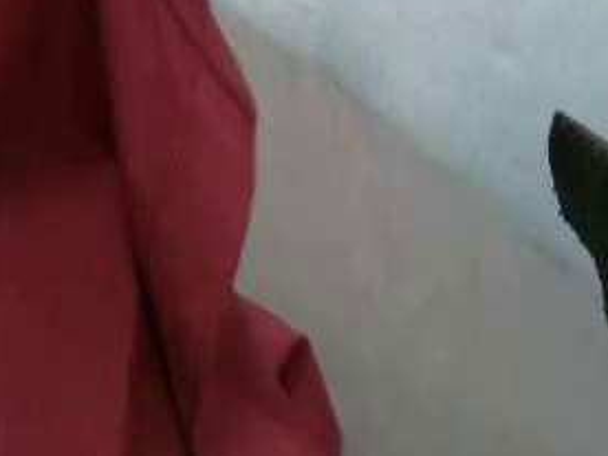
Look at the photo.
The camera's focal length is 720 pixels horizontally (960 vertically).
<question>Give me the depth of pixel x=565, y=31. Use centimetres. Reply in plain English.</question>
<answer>I'd say 47 cm.</answer>
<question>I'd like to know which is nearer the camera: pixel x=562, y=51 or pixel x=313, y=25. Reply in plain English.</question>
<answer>Pixel x=562, y=51, by the look of it.</answer>
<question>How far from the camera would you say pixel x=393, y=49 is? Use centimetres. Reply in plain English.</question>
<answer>Approximately 54 cm.</answer>
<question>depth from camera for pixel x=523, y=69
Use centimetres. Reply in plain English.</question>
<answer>It's roughly 49 cm from the lens.</answer>
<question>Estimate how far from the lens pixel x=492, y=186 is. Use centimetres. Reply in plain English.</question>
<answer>It's 53 cm away.</answer>
